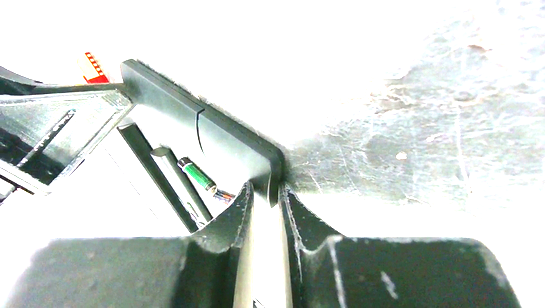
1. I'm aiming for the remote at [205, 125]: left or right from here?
left
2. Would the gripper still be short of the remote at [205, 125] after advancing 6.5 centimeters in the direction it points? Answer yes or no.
No
